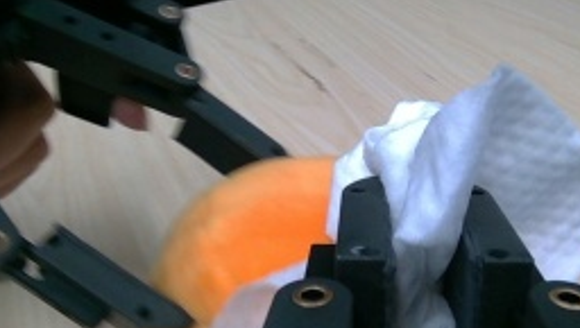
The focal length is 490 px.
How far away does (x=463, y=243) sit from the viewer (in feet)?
0.25

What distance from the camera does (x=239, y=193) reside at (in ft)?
0.45

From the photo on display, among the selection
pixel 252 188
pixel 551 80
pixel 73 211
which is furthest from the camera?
pixel 551 80

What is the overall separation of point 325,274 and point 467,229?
25 mm

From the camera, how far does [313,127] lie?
0.34 m

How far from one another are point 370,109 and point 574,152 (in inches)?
9.90

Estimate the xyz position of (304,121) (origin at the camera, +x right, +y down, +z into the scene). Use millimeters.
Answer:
(11, -29, 343)

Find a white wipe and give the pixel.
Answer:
(483, 152)

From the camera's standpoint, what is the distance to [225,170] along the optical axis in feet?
0.54

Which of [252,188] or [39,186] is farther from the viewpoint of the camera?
[39,186]

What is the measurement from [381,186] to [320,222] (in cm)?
3.2

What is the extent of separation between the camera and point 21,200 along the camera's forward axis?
0.994 ft

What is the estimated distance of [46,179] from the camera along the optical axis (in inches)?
12.44

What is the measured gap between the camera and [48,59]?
0.16 m

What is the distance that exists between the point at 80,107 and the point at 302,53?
0.840 feet

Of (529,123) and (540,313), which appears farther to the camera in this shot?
(529,123)

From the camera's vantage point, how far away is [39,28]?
15.1 cm

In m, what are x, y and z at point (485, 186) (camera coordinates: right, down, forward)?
(0.042, 0.005, 0.100)
